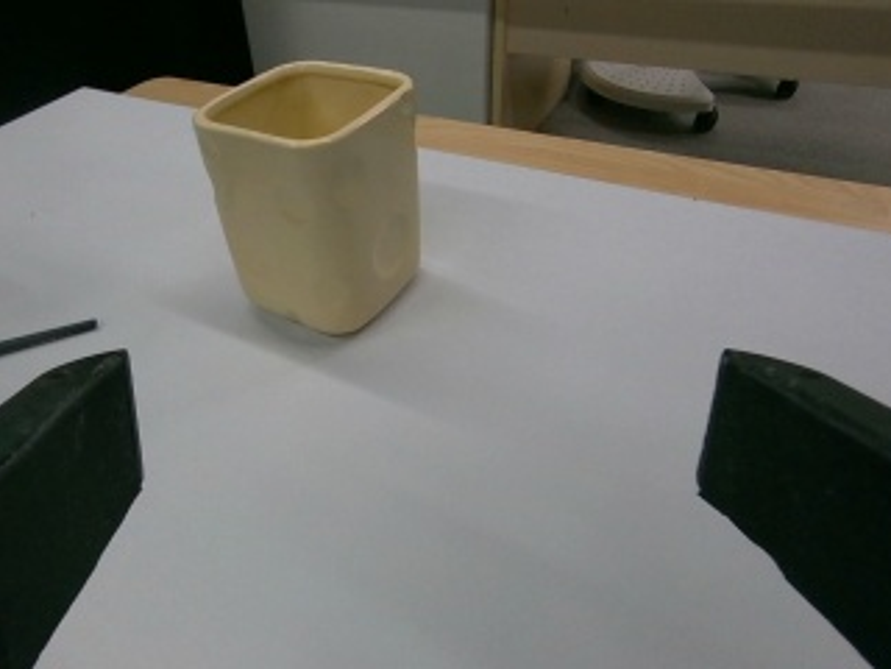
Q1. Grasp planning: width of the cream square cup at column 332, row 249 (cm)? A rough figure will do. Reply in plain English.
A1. In reality, the cream square cup at column 332, row 249 is 10 centimetres wide.

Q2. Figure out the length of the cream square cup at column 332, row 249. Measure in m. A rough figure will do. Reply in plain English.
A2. The object referred to as the cream square cup at column 332, row 249 is roughly 0.13 metres long.

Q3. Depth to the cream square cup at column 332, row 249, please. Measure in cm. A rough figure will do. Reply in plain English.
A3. The cream square cup at column 332, row 249 lies at roughly 27 centimetres from the camera.

